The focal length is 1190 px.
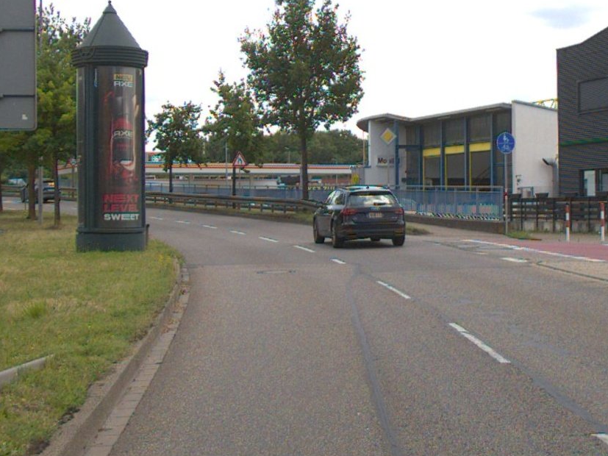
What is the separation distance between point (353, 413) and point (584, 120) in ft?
137

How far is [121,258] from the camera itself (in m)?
25.9

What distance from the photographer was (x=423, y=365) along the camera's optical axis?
10537mm

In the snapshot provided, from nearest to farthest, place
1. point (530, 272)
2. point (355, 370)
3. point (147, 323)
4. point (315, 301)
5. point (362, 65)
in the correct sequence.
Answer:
point (355, 370), point (147, 323), point (315, 301), point (530, 272), point (362, 65)

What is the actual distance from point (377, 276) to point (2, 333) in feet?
33.0

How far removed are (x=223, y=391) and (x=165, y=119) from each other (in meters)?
64.9

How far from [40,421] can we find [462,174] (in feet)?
230

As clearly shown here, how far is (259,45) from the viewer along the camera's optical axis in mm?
48615

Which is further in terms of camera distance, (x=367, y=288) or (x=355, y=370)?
(x=367, y=288)

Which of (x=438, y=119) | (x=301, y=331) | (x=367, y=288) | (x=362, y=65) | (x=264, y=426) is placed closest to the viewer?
(x=264, y=426)

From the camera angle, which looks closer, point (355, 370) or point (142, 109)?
point (355, 370)

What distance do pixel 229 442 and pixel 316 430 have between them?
61cm

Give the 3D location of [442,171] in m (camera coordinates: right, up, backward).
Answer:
(8.33, 3.25, -70.85)

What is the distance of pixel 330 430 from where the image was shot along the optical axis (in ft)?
25.5

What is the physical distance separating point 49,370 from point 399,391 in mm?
2690

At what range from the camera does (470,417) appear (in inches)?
316

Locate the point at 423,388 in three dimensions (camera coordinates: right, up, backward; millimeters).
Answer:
(937, -1201, -9318)

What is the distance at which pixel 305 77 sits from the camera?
4763 cm

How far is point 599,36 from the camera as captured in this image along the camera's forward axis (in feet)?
154

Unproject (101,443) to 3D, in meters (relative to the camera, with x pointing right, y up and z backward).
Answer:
(-1.25, -1.27, -7.48)

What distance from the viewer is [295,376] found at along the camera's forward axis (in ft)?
33.0

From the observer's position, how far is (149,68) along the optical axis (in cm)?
2696
